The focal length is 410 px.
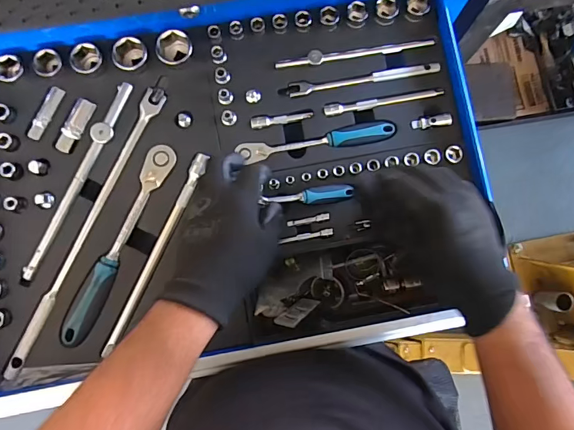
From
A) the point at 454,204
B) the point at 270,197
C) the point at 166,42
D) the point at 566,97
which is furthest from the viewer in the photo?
the point at 566,97

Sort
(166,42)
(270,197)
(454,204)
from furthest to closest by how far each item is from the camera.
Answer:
(166,42) → (270,197) → (454,204)

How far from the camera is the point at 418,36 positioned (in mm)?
508

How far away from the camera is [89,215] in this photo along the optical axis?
49.1 centimetres

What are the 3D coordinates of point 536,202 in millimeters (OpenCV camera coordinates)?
(866, -44, 1381)

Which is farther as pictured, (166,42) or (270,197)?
(166,42)

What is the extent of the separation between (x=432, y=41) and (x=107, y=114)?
40.4 cm

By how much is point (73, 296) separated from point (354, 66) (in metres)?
0.422

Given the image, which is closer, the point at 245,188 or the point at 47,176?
the point at 245,188

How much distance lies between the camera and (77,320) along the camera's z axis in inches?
18.54

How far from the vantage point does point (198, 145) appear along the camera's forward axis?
496mm

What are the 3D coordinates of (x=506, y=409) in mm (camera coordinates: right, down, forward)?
(187, 167, 341)

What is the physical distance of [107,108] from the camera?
0.506m

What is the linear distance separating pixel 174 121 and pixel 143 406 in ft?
1.038

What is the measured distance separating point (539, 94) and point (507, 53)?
0.182 metres

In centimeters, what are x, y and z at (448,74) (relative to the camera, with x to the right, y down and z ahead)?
(19.8, -17.2, 49.2)

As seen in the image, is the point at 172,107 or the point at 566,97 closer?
the point at 172,107

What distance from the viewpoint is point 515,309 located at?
339 millimetres

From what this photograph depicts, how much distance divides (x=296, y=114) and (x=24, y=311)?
0.380m

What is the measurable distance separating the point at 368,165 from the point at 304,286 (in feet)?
0.535

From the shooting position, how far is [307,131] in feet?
1.623

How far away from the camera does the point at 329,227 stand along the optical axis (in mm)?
476

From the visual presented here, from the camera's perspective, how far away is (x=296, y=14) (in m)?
0.503
